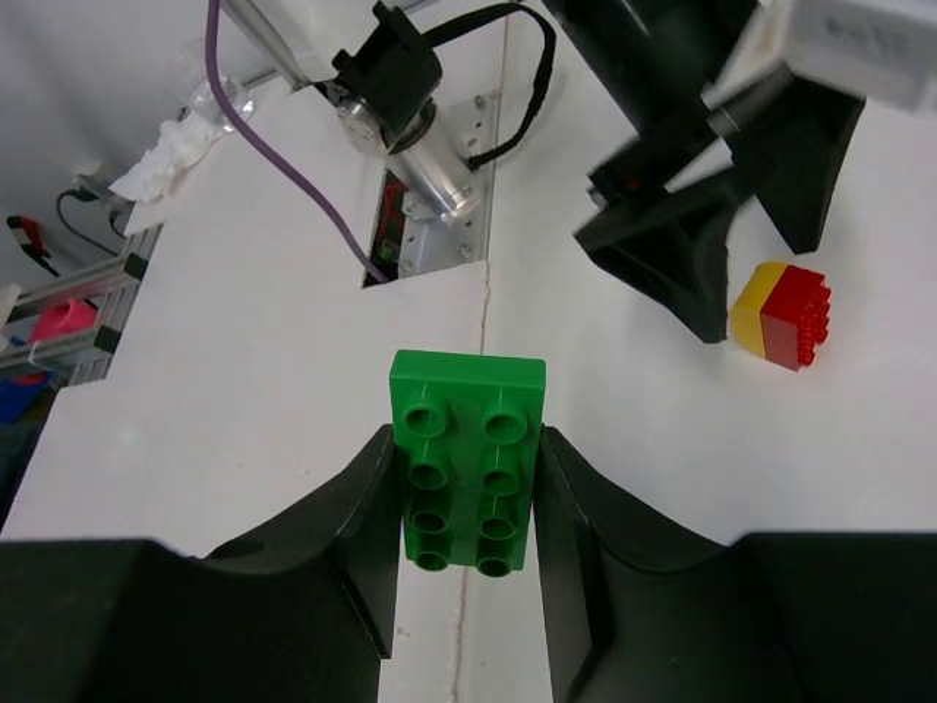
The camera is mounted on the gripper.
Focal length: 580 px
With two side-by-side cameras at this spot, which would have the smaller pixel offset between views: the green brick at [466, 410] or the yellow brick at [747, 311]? the yellow brick
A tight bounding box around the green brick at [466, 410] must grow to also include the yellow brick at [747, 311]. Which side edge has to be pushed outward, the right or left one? right
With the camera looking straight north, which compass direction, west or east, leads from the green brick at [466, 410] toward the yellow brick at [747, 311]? east
